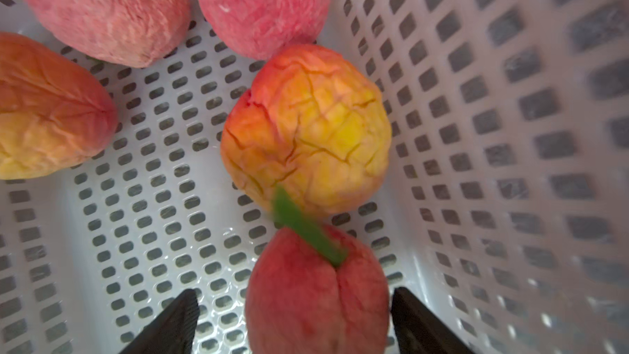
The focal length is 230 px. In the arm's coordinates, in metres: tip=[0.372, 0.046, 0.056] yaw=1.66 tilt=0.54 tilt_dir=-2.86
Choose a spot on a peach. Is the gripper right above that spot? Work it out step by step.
Peach: pixel (317, 306)
Spot straight below the gripper: (292, 304)
Error right in the image ≈ 0.010 m
Error up in the image ≈ 0.008 m
Image right, in the arm's axes = (cos(yaw), sin(yaw)) = (cos(1.66), sin(1.66)) = (-0.089, 0.996)
Image up, in the arm's axes = (-sin(yaw), cos(yaw)) = (-0.996, -0.089)
Move = error right · image right + error up · image up = 0.010 · (-0.089, 0.996) + 0.008 · (-0.996, -0.089) = (-0.009, 0.009) m
New position = tip + move = (0.372, 0.046) + (-0.009, 0.009) = (0.363, 0.055) m
Length of the move = √((-0.009)² + 0.009²) = 0.013 m
Lined up (within 0.02 m)? 0.013 < 0.02, so yes
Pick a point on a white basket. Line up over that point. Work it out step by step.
White basket: pixel (503, 147)
Spot straight below the gripper: (292, 304)
Error right in the image ≈ 0.066 m
Error up in the image ≈ 0.056 m
Image right, in the arm's axes = (cos(yaw), sin(yaw)) = (cos(1.66), sin(1.66)) = (-0.089, 0.996)
Image up, in the arm's axes = (-sin(yaw), cos(yaw)) = (-0.996, -0.089)
Move = error right · image right + error up · image up = 0.066 · (-0.089, 0.996) + 0.056 · (-0.996, -0.089) = (-0.062, 0.061) m
New position = tip + move = (0.372, 0.046) + (-0.062, 0.061) = (0.310, 0.107) m
Length of the move = √((-0.062)² + 0.061²) = 0.087 m
Lined up before moving (within 0.02 m)? 0.087 ≥ 0.02, so no
